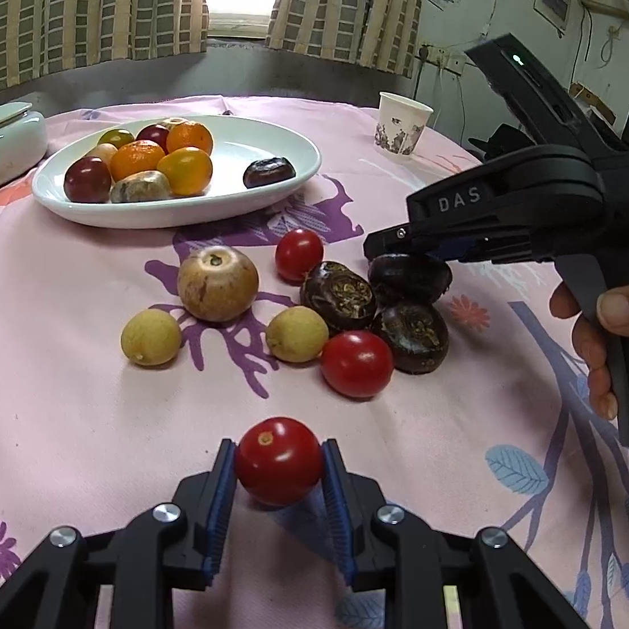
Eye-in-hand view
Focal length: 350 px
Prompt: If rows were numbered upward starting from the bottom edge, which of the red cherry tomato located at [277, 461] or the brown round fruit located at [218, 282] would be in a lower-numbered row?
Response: The red cherry tomato

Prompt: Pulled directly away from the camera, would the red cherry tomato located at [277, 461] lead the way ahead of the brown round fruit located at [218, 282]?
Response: No

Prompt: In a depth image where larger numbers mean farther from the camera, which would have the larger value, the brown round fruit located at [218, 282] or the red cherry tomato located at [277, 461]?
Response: The brown round fruit

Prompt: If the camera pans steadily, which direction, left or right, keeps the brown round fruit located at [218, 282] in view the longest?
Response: Left

